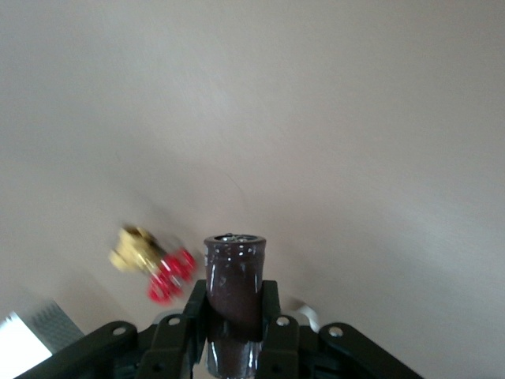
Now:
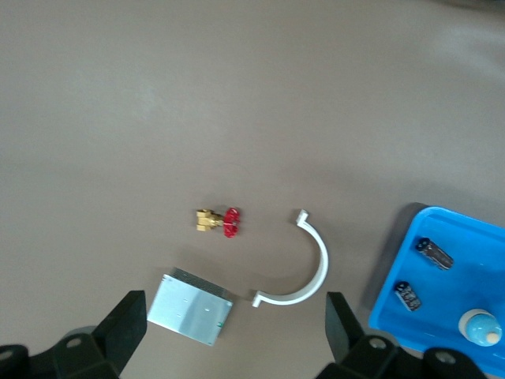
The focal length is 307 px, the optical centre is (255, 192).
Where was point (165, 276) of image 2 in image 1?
[12, 316]
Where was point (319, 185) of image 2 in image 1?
[355, 279]
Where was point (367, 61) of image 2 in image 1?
out of view
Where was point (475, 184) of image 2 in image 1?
out of view
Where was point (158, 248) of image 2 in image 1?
[37, 256]
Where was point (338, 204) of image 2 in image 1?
[374, 326]
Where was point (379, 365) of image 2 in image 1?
on the gripper
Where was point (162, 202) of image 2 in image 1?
[76, 184]
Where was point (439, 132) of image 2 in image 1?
out of view
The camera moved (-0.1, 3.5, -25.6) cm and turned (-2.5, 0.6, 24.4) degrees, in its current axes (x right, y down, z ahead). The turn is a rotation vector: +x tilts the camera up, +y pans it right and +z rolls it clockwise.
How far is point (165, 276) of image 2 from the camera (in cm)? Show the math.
Same point in image 1: (12, 316)
Lens distortion: small
Corrected for the turn = (12, 316) rotated by (2.5, -0.6, -24.4) degrees = (82, 390)
Shift in y = 390 - 276 = 114 px
Pixels from centre = 390 - 192 = 198 px
Depth = (focal length · move down - pixels from centre · move ahead) / shift = (307 · 3.5 - 198 · (-25.6)) / 114 = (1074.5 - (-5068.8)) / 114 = 6143.3 / 114 = 53.9 cm
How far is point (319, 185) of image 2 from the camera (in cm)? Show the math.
Same point in image 1: (355, 279)
Lens distortion: small
Corrected for the turn = (355, 279) rotated by (2.5, -0.6, -24.4) degrees = (375, 217)
Shift in x = 375 - 319 = 56 px
Pixels from centre = 375 - 255 = 120 px
Depth = (focal length · move right - pixels from centre · move ahead) / shift = (307 · (-0.1) - 120 · (-25.6)) / 56 = (-30.7 - (-3072)) / 56 = 3041.3 / 56 = 54.3 cm
